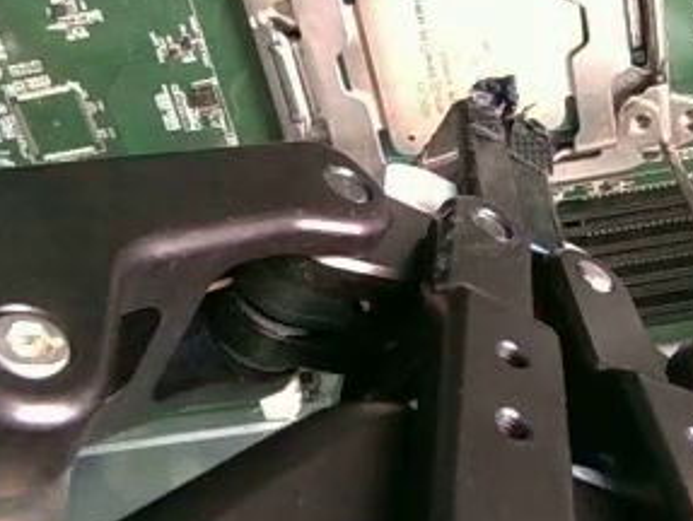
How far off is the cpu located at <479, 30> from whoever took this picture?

0.190 meters

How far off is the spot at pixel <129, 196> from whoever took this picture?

0.095 meters

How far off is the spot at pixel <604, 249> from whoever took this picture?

0.225 meters

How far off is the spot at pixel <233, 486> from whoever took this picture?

0.077 meters

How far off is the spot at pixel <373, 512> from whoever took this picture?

0.079 meters

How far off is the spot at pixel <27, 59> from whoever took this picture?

0.210 meters

